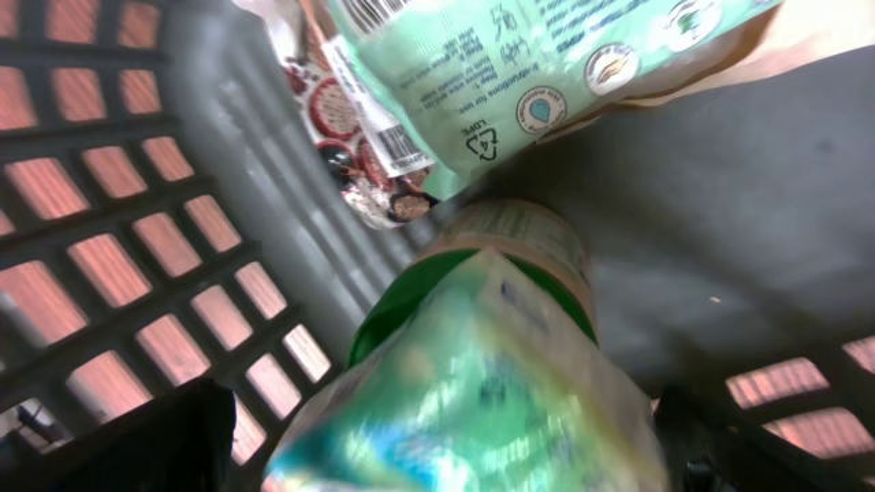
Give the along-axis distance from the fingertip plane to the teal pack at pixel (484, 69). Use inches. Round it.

2

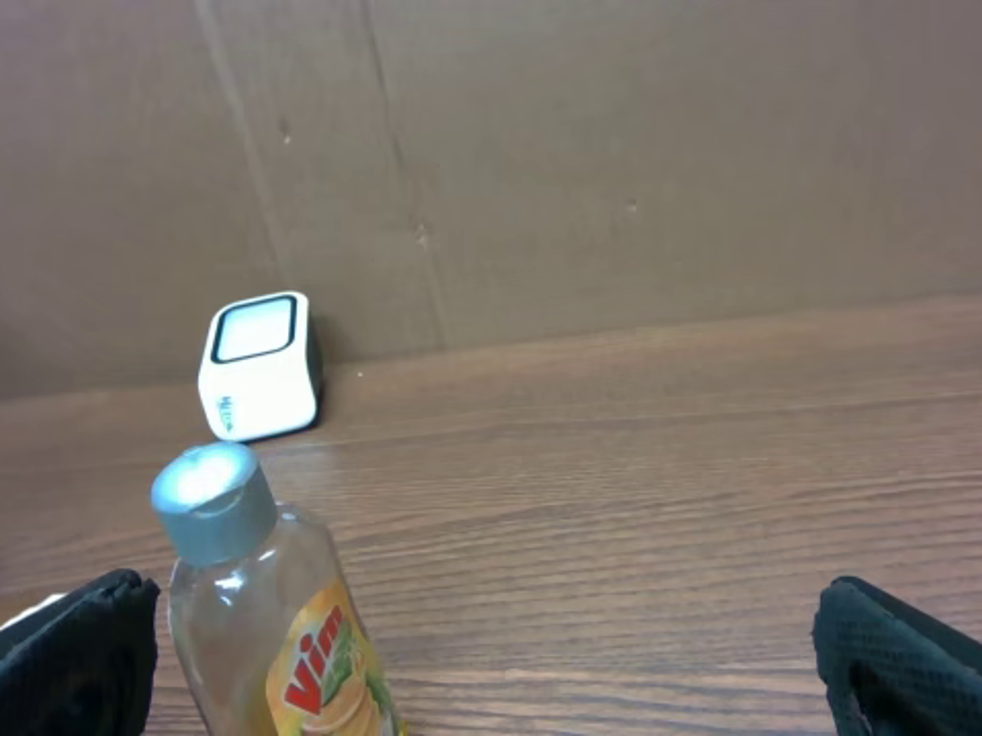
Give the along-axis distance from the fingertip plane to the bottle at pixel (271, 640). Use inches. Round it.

3

